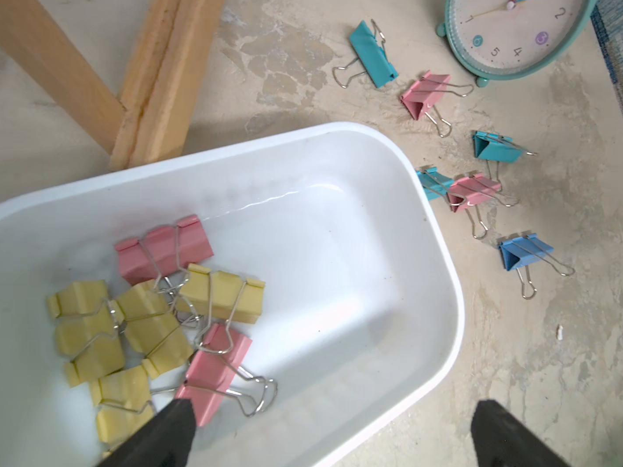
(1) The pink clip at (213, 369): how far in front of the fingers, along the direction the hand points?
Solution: 6.5 centimetres.
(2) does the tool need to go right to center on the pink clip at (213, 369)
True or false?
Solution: False.
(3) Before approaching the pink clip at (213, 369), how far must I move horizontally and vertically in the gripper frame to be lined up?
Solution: 7.4 centimetres to the left; 5.4 centimetres down.
